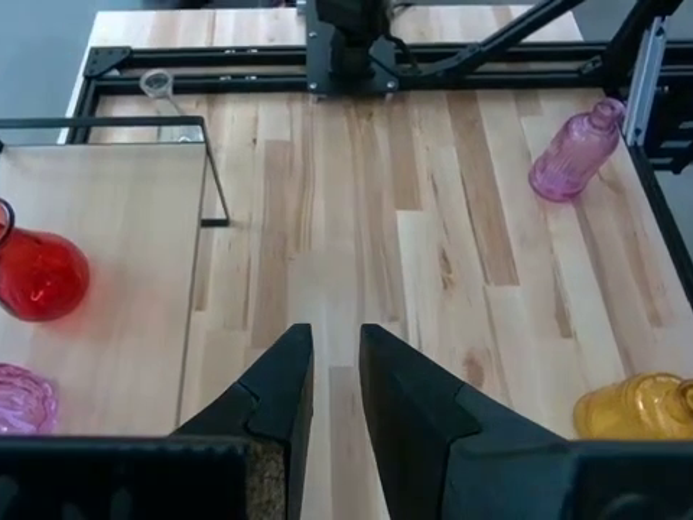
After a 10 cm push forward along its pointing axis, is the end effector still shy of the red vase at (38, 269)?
yes
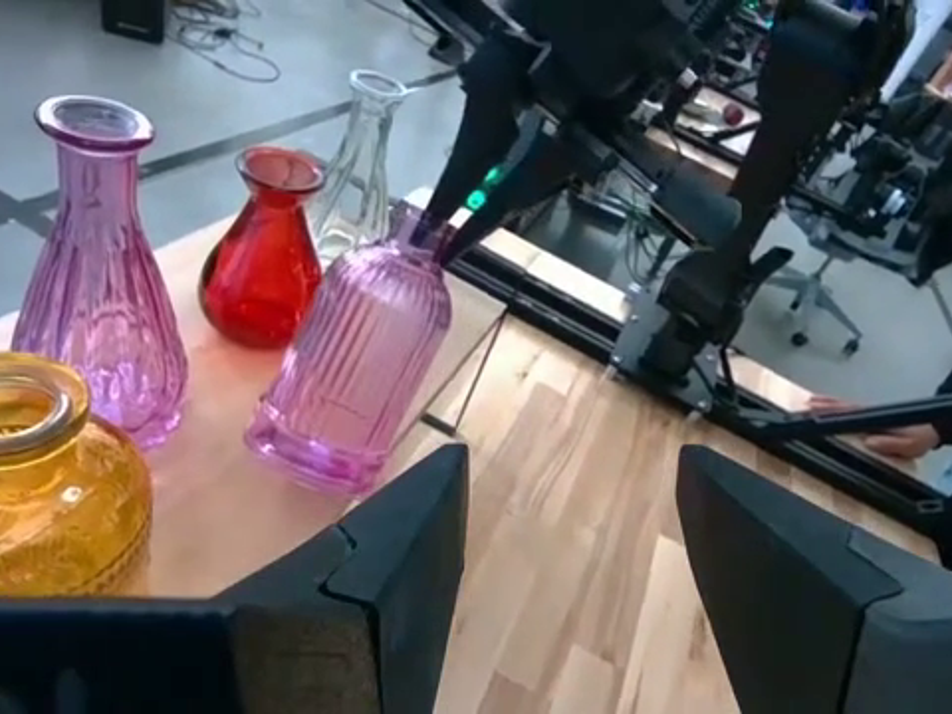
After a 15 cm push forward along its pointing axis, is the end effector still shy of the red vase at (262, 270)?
yes
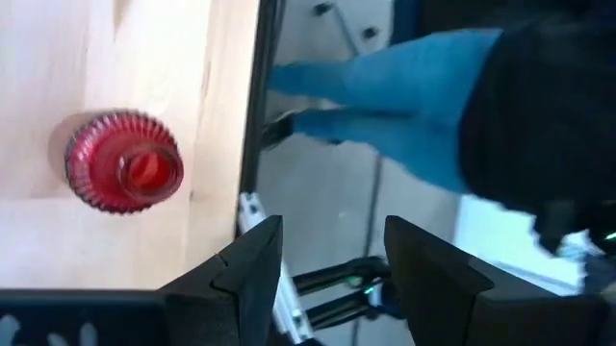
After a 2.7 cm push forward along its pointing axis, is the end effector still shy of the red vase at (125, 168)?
yes
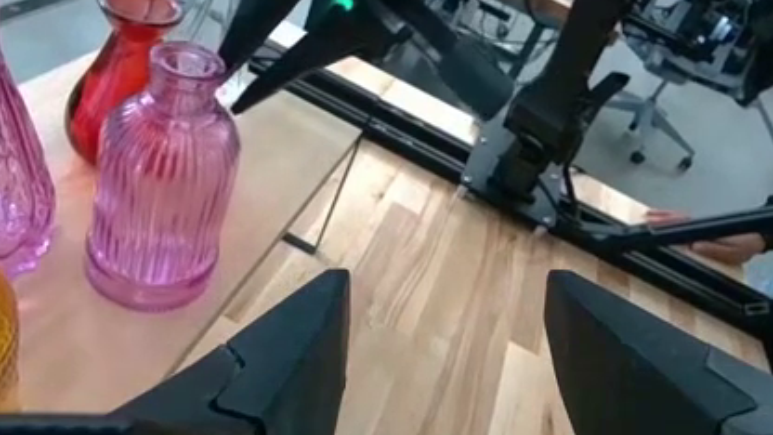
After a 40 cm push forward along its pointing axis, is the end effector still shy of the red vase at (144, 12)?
no
